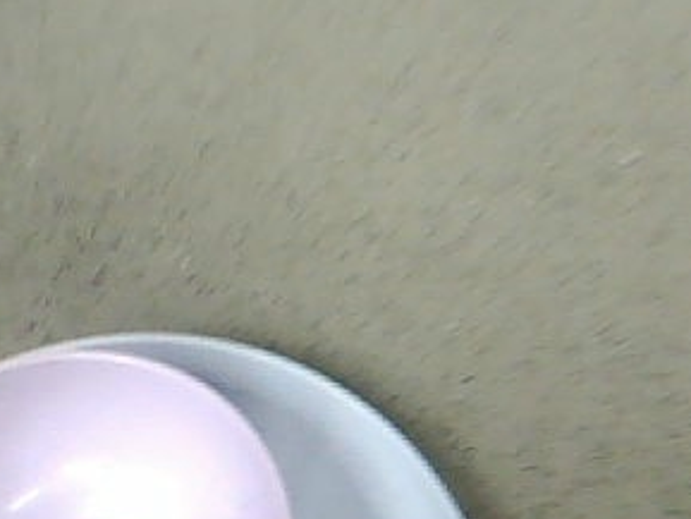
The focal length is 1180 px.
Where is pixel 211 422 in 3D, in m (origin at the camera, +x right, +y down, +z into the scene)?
(-0.039, 0.048, 0.348)

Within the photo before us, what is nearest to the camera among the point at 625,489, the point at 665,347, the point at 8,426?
the point at 8,426

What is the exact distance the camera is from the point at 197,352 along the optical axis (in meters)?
0.40

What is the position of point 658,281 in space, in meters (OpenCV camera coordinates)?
(0.117, 0.008, 0.444)

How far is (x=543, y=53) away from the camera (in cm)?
51.6

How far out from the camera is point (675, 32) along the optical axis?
0.52 meters

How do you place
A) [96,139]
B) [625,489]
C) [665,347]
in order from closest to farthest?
[625,489], [665,347], [96,139]

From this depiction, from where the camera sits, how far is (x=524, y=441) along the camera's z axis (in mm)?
405

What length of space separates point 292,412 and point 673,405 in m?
0.13

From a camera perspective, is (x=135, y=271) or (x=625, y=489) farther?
(x=135, y=271)

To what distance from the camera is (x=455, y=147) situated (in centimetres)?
48.5

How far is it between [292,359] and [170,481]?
2.86 inches

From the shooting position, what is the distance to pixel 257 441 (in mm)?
335

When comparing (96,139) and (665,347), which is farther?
(96,139)

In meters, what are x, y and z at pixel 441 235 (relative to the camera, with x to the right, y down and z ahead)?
(0.037, -0.009, 0.459)

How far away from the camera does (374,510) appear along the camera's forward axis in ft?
1.22

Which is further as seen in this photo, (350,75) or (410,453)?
(350,75)

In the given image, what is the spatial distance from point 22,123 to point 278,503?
0.24 meters

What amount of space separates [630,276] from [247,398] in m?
0.15

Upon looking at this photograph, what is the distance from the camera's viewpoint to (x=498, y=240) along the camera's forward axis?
0.46 m

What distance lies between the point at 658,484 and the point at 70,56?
306mm

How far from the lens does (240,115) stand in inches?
19.64

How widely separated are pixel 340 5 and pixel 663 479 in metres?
0.26
